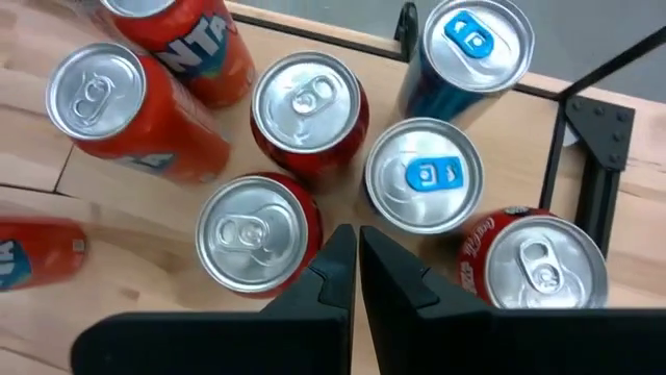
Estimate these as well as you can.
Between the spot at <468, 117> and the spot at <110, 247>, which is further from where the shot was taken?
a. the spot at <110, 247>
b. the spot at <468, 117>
a.
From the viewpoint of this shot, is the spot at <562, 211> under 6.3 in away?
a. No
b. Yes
a.
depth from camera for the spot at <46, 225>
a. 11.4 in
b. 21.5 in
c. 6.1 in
a.
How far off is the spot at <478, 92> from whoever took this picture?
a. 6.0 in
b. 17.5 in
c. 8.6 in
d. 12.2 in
a.
